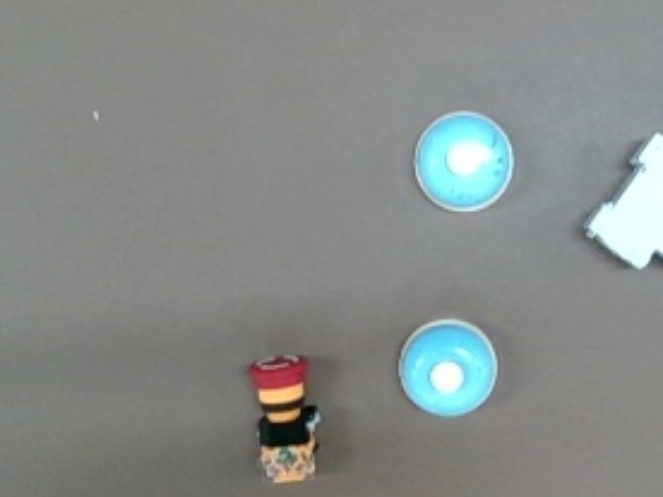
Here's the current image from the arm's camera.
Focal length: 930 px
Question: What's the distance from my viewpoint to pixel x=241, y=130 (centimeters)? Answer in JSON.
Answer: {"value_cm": 62.5}

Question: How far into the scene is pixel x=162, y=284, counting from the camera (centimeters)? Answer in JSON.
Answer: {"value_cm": 63.7}

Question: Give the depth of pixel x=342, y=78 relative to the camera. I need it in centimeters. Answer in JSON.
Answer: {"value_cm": 61.4}

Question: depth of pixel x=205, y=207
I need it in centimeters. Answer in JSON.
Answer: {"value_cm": 63.1}

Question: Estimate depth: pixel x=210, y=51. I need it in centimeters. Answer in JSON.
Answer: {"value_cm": 62.6}

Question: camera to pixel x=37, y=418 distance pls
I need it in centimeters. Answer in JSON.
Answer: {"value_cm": 65.3}

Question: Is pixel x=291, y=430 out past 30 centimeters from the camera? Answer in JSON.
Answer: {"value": true}

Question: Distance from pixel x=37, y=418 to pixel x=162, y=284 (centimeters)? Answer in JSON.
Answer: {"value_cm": 12.4}

